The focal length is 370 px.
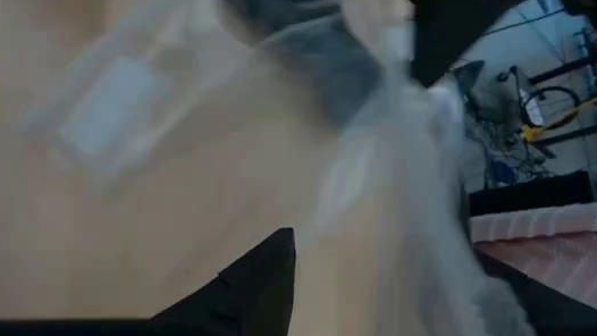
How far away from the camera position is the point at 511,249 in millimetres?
867

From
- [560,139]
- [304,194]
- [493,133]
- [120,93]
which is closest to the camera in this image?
[120,93]

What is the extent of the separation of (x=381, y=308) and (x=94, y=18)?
285 millimetres

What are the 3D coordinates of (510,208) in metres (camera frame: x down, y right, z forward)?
(0.190, 1.004, 1.678)

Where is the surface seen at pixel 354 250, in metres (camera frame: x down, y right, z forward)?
(0.068, 0.046, 0.299)

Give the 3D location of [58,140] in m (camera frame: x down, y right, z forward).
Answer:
(-0.013, -0.117, 0.188)

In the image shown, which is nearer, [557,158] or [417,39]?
[417,39]

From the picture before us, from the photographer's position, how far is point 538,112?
7.987ft

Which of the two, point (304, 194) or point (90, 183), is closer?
point (90, 183)

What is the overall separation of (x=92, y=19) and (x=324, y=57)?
17.4 cm

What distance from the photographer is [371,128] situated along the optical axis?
1.149 feet

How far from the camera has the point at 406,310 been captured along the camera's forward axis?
0.32m

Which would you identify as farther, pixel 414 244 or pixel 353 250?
pixel 414 244

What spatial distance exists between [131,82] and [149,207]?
72 mm

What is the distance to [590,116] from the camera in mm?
2482

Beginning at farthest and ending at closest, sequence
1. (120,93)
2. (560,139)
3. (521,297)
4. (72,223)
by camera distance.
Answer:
(560,139)
(120,93)
(72,223)
(521,297)

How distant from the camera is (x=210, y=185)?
23.2 centimetres

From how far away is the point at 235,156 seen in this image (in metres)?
0.25

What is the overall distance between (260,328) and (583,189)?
184.9 centimetres

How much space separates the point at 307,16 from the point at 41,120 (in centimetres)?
20.4

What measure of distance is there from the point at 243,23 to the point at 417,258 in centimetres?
25.9

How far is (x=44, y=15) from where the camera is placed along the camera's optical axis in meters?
0.20

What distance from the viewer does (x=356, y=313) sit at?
0.28 metres
